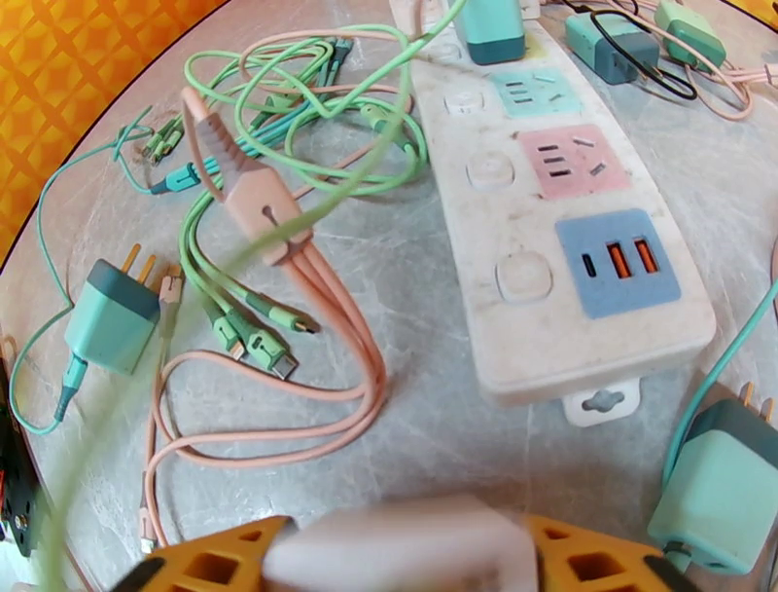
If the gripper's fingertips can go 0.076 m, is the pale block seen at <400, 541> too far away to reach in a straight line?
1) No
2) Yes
1)
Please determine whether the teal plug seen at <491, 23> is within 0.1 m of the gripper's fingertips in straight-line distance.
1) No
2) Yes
1)
